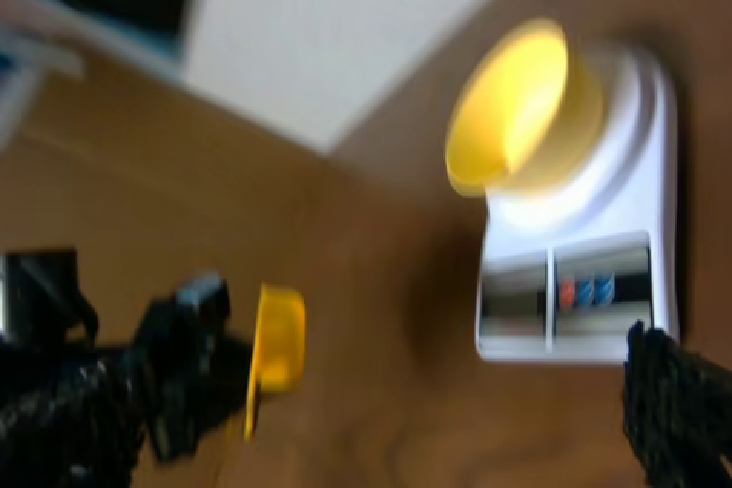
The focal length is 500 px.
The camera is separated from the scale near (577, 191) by 0.310 metres.
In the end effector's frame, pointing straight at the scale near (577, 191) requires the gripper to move down.
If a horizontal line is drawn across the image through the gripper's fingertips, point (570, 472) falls below it.
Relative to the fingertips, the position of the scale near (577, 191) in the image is higher.
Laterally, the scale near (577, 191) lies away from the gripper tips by 0.134 metres to the right.
